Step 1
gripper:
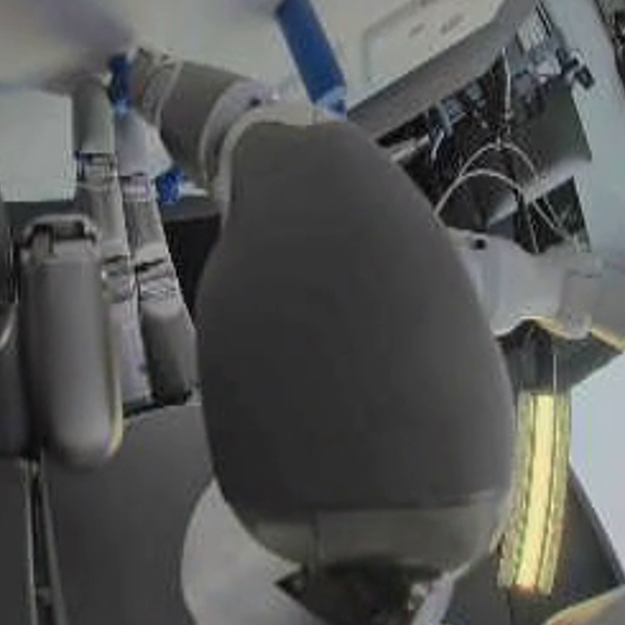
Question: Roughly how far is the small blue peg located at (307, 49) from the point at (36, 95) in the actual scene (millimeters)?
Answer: About 114mm.

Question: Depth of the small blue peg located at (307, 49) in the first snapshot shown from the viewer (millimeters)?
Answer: About 113mm.

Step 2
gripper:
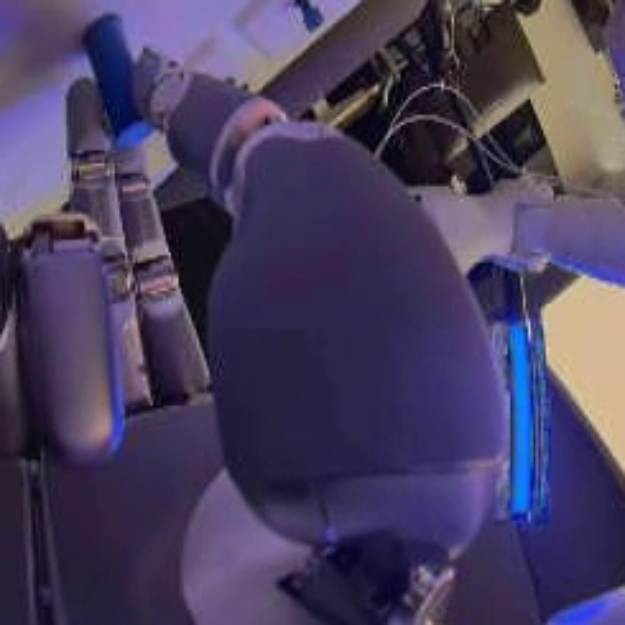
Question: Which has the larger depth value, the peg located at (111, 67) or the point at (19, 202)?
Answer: The point at (19, 202).

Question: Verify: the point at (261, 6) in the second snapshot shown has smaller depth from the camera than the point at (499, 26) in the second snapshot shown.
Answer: Yes.

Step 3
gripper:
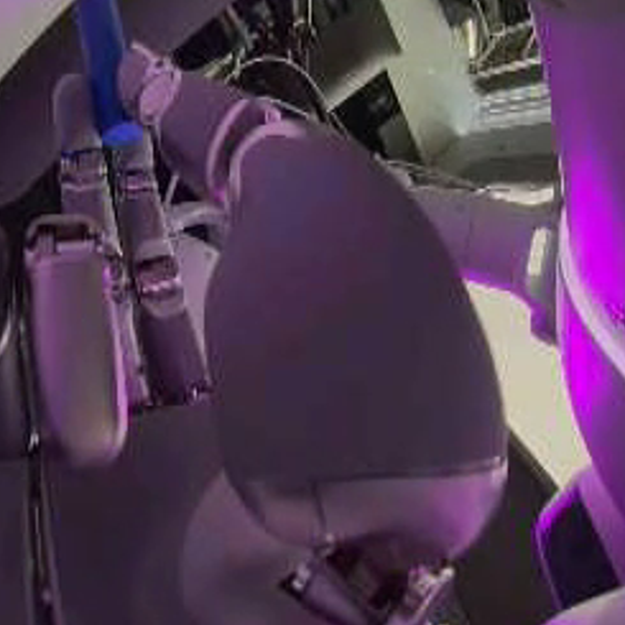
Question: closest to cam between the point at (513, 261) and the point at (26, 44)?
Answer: The point at (26, 44).

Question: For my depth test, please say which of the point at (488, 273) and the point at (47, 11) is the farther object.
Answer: The point at (488, 273).

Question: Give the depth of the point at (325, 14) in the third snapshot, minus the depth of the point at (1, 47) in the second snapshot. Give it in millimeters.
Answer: 1179mm.

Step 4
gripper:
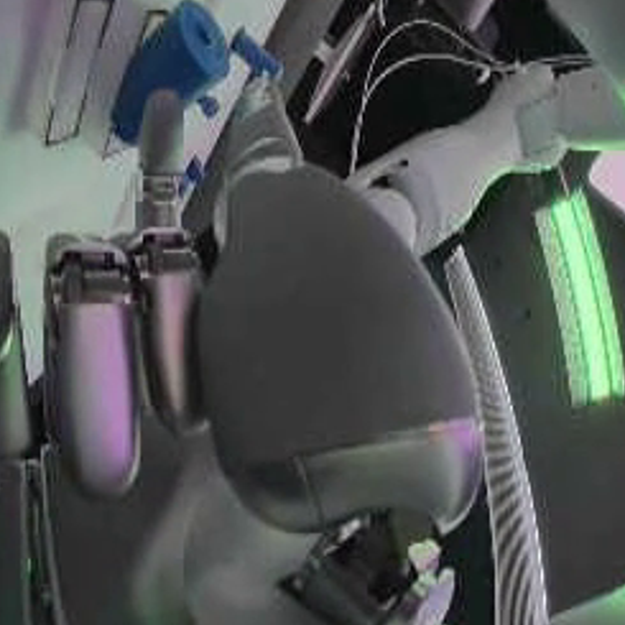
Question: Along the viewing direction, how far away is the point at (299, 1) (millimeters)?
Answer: About 331mm.

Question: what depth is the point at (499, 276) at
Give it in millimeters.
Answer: About 2672mm.

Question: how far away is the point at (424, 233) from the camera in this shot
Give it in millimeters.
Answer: About 401mm.

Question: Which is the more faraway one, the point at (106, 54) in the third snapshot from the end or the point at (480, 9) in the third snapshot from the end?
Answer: The point at (480, 9) in the third snapshot from the end.

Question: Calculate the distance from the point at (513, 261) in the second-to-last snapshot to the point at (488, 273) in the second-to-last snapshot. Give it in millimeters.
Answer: About 36mm.

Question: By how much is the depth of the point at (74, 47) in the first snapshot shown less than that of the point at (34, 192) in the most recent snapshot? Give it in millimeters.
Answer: 48mm.

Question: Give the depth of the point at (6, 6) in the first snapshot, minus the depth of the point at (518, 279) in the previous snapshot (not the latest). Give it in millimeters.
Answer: -360mm.

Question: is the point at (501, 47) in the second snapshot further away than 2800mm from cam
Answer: No.

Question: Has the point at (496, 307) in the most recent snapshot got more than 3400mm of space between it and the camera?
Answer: No.

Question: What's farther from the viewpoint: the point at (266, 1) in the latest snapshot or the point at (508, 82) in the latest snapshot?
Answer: The point at (508, 82) in the latest snapshot.

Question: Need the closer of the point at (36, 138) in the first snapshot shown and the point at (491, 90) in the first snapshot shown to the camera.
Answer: The point at (36, 138) in the first snapshot shown.

